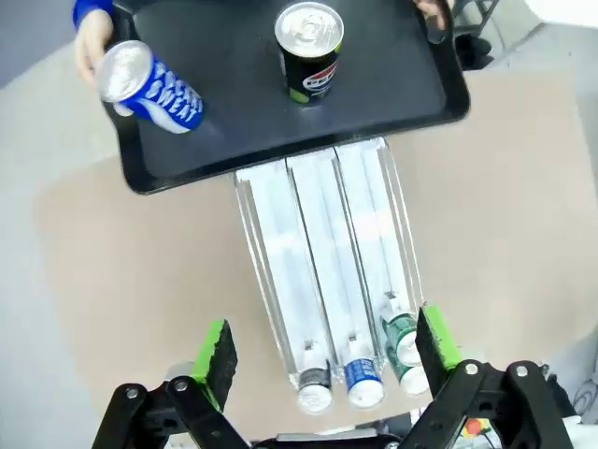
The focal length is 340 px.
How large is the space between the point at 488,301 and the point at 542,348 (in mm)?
195

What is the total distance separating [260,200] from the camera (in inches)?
21.36

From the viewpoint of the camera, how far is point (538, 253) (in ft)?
1.766

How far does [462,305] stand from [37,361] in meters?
0.947

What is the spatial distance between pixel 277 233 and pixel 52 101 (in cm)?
143.0

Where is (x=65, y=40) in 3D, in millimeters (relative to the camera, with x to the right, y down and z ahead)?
(-1199, -998, 1162)

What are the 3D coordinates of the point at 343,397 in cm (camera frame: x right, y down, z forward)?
(7.1, 29.1, 57.9)

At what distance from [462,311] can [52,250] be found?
81.9 centimetres

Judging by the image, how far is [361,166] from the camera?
20.94 inches

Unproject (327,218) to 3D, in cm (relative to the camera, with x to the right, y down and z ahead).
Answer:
(3.6, -3.5, 54.2)

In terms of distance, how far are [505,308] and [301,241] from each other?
0.405 m

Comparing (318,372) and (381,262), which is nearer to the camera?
(318,372)

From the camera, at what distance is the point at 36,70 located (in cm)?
115.3

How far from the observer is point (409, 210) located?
1.772 ft

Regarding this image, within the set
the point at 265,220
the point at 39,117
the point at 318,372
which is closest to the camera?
the point at 318,372

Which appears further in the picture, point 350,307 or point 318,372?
point 350,307

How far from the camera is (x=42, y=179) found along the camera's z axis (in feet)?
3.679

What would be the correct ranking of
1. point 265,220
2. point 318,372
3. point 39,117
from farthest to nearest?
point 39,117
point 265,220
point 318,372

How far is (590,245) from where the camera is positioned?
0.533 m

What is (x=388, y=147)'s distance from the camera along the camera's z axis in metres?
0.527

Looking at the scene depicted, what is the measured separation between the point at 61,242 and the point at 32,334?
26.1cm

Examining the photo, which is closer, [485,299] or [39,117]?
[485,299]

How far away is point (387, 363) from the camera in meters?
0.569
